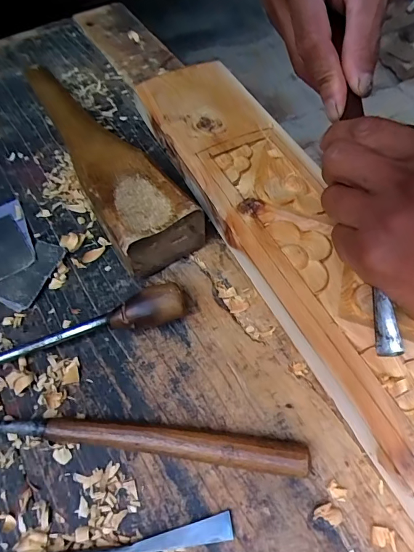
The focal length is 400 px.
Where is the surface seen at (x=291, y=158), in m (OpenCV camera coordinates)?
(0.072, -0.100, 0.340)

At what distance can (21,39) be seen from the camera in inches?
19.79

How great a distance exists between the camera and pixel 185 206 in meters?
0.29

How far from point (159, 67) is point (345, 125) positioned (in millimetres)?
294

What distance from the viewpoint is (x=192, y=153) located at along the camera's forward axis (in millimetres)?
343

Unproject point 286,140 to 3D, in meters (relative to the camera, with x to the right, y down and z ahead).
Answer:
(0.069, -0.119, 0.352)

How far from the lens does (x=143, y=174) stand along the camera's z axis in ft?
1.02

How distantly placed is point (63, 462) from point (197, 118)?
0.29 metres

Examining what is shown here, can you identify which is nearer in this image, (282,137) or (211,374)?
(211,374)

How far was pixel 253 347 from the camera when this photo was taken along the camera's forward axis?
0.921 feet

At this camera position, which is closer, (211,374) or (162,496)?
(162,496)

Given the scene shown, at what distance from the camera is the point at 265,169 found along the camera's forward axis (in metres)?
0.33

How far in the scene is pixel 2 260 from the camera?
322 millimetres

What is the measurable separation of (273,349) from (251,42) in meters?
1.36

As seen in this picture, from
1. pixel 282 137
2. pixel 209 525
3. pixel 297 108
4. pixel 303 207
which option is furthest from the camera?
pixel 297 108

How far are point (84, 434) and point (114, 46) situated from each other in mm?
455

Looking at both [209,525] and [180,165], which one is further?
[180,165]

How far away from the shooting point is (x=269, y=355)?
0.28 meters

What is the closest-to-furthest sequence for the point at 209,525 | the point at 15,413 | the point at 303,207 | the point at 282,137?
the point at 209,525
the point at 15,413
the point at 303,207
the point at 282,137

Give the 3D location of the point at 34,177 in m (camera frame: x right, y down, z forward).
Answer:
(-0.164, -0.094, 0.382)

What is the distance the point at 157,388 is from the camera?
0.881 feet

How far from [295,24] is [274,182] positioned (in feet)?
0.35

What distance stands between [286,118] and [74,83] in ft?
2.65
